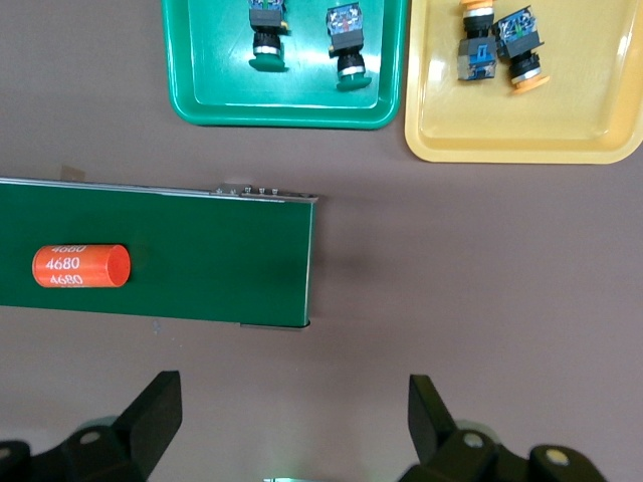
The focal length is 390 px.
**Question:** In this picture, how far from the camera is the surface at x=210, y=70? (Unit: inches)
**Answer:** 17.2 inches

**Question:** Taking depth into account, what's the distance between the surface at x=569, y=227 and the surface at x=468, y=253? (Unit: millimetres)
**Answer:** 128 millimetres

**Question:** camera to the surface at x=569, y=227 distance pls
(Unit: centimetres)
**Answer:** 48.5 centimetres

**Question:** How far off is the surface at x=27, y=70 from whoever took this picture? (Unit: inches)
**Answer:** 17.4 inches

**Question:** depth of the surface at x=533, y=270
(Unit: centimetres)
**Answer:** 50.5 centimetres

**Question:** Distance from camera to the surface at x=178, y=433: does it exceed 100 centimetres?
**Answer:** no

